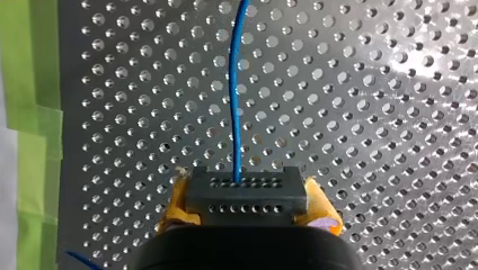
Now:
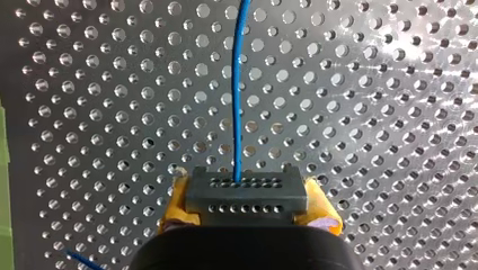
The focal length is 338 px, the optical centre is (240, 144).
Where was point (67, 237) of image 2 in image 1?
[105, 230]
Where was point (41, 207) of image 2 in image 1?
[85, 201]
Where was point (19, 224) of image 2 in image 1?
[64, 215]
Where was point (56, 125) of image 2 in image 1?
[107, 129]
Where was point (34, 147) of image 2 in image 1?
[85, 147]
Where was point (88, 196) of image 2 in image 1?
[129, 194]
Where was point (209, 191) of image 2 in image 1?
on the gripper
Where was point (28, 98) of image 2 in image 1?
[84, 104]
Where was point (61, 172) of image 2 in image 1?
[107, 171]
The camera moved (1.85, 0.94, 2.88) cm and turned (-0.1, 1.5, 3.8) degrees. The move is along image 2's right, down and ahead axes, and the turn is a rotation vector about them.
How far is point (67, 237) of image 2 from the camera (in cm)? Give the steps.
In image 1: (105, 230)
Lens distortion: small
Corrected for the turn = (105, 230) rotated by (0.1, -1.5, -3.8) degrees = (101, 239)
Disparity in x = 101 - 67 = 34 px
Pixels from centre = 101 - 240 = -139 px
Depth = (focal length * move right - pixels from centre * move ahead) / disparity = (338 * 1.85 - (-139) * 2.88) / 34 = (625.3 - (-400.32)) / 34 = 1025.62 / 34 = 30.2 cm
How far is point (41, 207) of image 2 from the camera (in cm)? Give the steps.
In image 1: (85, 201)
Lens distortion: small
Corrected for the turn = (85, 201) rotated by (0.1, -1.5, -3.8) degrees = (78, 212)
Disparity in x = 78 - 41 = 37 px
Pixels from centre = 78 - 240 = -162 px
Depth = (focal length * move right - pixels from centre * move ahead) / disparity = (338 * 1.85 - (-162) * 2.88) / 37 = (625.3 - (-466.56)) / 37 = 1091.86 / 37 = 29.5 cm
